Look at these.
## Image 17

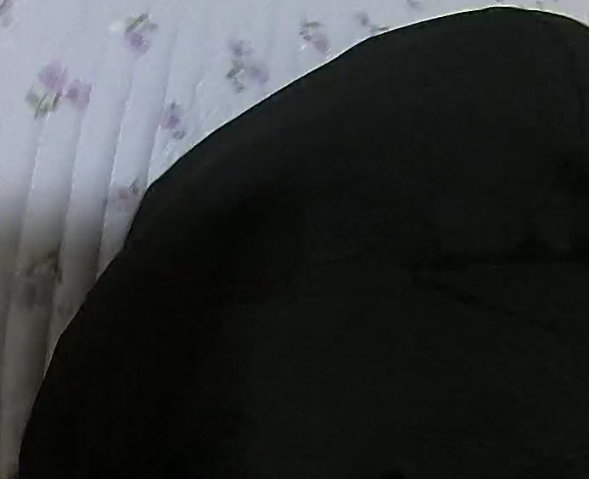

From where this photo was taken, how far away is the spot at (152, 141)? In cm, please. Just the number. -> 14.7
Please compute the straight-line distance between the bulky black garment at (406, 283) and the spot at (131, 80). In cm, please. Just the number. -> 10.3
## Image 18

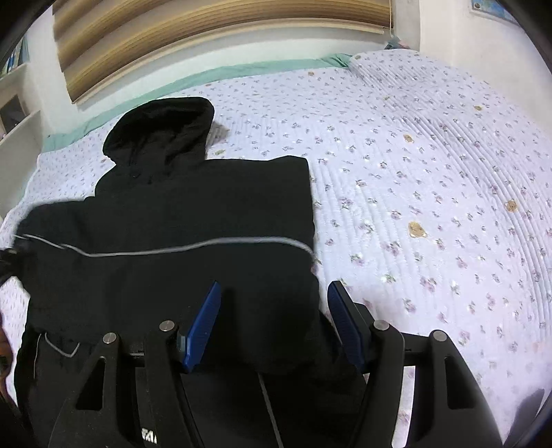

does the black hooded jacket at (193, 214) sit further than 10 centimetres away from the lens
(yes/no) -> yes
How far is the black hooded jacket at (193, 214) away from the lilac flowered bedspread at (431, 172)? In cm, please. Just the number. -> 33.8
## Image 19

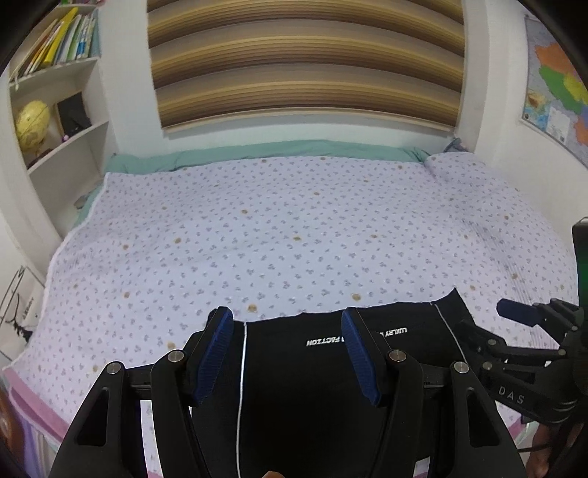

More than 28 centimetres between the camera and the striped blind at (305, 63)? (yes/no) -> yes
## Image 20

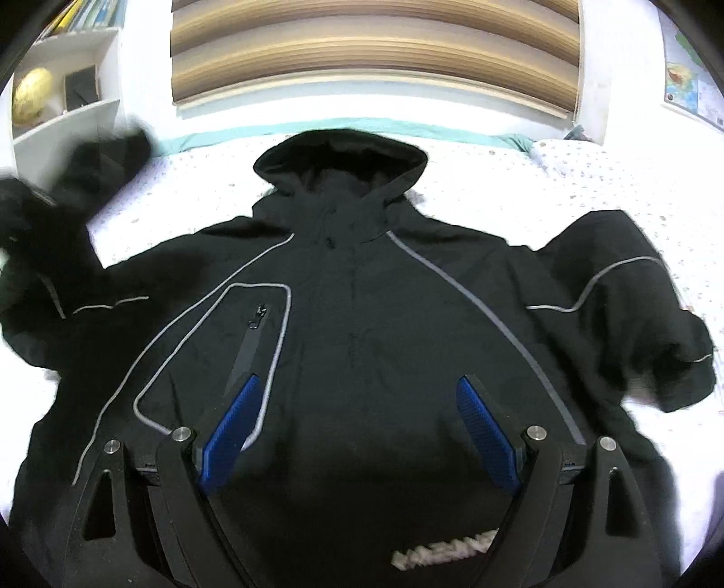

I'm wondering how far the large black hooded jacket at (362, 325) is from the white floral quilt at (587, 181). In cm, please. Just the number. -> 70.2
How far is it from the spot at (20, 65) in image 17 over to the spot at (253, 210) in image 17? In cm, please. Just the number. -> 9.3
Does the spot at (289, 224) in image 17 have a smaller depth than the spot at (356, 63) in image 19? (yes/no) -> yes
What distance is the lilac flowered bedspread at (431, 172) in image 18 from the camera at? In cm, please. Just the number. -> 25.6
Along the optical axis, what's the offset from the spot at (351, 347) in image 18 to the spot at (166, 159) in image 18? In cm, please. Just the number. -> 21.2
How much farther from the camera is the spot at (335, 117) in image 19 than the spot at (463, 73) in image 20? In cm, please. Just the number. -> 24.7
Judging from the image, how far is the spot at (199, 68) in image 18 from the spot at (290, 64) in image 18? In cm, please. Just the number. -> 33.9
